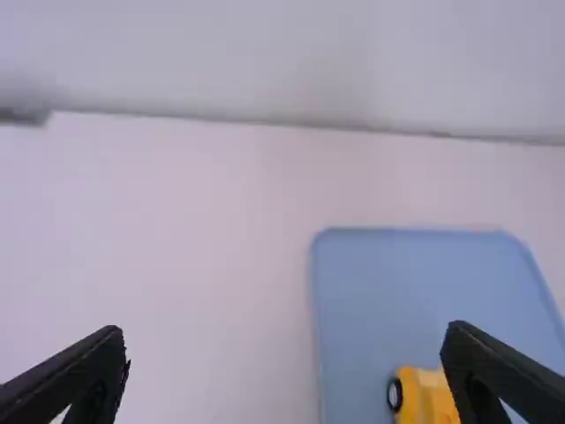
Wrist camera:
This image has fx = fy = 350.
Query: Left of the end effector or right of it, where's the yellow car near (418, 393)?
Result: right
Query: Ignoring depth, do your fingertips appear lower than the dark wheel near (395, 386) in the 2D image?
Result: no
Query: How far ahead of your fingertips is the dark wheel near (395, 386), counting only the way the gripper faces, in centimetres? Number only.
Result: 13.9
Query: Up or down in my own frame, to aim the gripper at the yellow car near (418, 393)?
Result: down
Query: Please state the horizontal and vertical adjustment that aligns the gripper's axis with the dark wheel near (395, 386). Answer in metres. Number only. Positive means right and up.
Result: [0.097, -0.196]
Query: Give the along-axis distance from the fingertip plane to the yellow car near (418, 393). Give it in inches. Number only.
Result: 4.7
